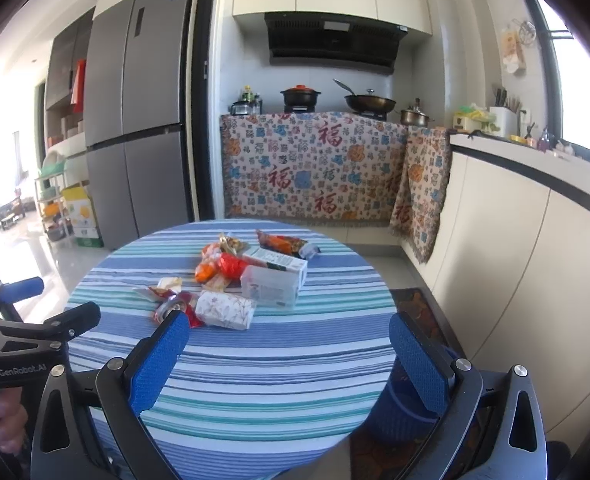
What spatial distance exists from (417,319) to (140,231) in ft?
5.300

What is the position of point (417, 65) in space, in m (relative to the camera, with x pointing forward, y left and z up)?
(1.200, -0.893, 1.254)

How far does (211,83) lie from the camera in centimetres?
90.1

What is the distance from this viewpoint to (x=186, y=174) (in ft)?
3.679

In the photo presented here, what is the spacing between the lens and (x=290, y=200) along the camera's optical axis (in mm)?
1216

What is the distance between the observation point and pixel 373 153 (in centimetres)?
108.5

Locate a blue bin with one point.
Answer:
(402, 410)

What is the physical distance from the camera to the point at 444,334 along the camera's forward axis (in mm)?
804

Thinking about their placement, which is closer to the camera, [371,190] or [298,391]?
[298,391]

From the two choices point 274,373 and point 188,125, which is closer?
point 274,373

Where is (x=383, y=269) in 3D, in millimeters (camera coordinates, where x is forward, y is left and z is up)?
(1282, -507, -165)

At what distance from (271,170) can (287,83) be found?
0.794m

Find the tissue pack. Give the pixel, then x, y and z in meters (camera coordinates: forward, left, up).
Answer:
[225,309], at (0.311, 0.096, -0.096)

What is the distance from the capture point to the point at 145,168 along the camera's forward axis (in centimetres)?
109.1

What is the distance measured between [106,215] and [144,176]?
18.65 inches

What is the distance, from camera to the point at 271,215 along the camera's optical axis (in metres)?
1.257

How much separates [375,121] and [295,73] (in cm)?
78.9

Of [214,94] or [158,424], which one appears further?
[214,94]

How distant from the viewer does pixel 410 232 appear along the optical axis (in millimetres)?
1146
